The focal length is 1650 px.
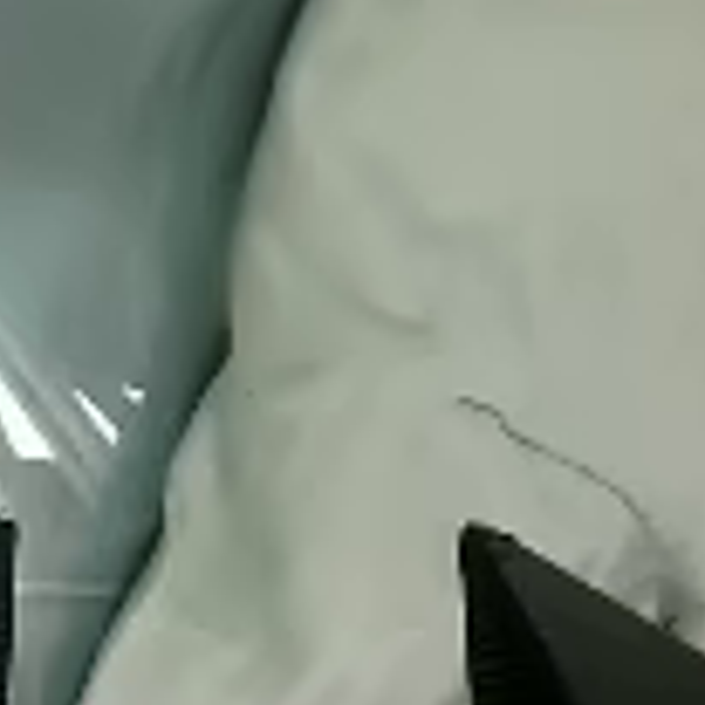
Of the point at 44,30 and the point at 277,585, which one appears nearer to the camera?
the point at 44,30

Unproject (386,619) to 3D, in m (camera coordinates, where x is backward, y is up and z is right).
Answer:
(-0.330, -0.053, 0.007)

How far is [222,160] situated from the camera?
0.708 feet

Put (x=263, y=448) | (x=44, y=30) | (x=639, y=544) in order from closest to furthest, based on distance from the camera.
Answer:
(x=44, y=30)
(x=263, y=448)
(x=639, y=544)

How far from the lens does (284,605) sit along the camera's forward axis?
0.988 ft

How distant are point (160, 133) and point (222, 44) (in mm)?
14

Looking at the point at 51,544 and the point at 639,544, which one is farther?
the point at 639,544

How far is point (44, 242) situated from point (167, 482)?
0.060 m

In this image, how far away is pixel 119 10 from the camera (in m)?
0.188

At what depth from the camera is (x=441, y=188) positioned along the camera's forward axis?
0.256m

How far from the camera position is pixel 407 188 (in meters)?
0.250

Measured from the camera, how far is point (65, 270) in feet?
0.690

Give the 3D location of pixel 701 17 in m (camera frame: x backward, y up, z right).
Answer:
(-0.270, 0.055, 0.057)

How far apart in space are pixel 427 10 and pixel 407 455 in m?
0.097

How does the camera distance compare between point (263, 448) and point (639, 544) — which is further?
point (639, 544)

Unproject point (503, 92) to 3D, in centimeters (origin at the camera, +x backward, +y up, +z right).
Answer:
(-25.0, 3.9, 2.3)

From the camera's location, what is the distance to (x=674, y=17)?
0.871ft

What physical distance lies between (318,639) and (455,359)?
65 mm

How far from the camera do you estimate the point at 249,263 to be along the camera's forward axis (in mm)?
236

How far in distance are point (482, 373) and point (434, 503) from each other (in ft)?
0.104

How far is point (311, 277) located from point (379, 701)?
0.134m

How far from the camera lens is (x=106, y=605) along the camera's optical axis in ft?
0.878

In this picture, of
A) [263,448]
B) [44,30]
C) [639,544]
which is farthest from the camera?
[639,544]
